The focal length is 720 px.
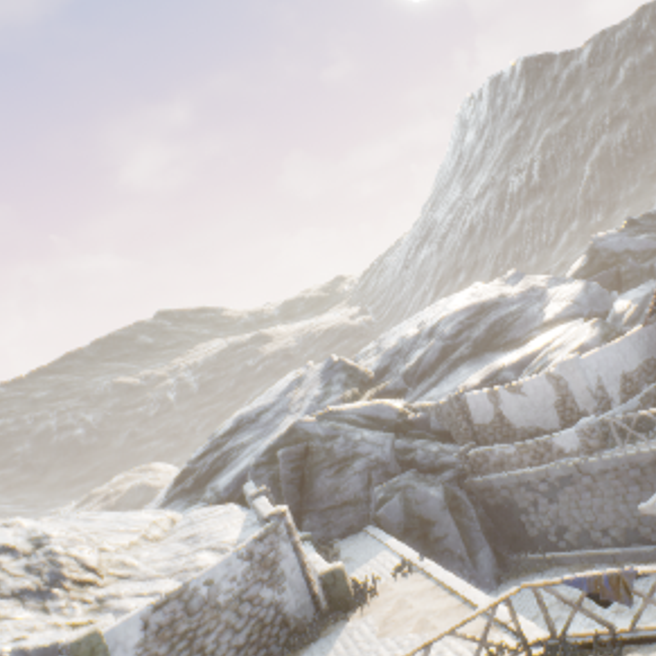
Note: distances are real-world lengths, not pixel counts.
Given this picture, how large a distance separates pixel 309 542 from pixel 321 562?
10.4ft

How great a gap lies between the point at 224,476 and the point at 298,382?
650cm

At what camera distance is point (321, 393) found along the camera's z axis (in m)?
38.1

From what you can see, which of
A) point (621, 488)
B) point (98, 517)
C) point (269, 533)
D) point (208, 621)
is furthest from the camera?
point (98, 517)

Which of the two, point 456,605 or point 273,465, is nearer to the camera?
point 456,605

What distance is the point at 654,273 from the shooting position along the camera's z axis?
42.2 meters

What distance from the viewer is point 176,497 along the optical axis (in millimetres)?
41555

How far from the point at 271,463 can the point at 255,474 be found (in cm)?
93

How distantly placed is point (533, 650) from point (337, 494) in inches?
666

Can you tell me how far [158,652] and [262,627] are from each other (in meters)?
2.92

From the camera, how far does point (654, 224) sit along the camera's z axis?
149 feet

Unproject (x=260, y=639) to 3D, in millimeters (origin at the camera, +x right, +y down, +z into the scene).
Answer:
(-1508, 7679, 20556)

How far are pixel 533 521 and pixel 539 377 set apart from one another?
5251 mm

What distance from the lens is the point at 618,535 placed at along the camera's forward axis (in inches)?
967

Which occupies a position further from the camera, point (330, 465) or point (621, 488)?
point (330, 465)

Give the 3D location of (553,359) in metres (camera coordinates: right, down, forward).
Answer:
(10.36, 1.32, 32.48)

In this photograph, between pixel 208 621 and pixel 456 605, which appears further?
pixel 208 621

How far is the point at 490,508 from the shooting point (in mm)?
29262

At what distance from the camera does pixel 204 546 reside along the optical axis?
1076 inches

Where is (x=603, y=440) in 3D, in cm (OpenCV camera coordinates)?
(953, 375, 2476)

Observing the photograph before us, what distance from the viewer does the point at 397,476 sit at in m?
29.9

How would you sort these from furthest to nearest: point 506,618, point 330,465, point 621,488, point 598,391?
point 330,465 > point 598,391 > point 621,488 > point 506,618

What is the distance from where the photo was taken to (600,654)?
12.8 m
